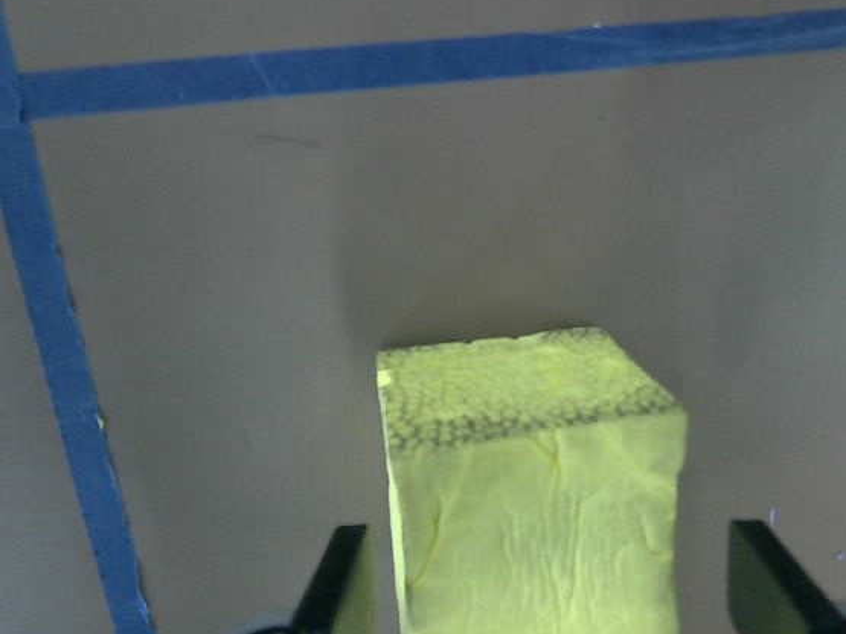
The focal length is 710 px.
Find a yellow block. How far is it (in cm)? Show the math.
Position in the image: (537, 447)
Edges: (390, 493), (676, 493)
Size in the image = 676 - 390 = 286 px
Real size ≈ 5.6 cm
Distance from the camera = focal length * real size / size in the image = 710 * 5.6 / 286 = 13.9 cm
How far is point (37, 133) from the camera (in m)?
0.155
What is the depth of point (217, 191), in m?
0.165
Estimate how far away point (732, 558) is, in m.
0.149
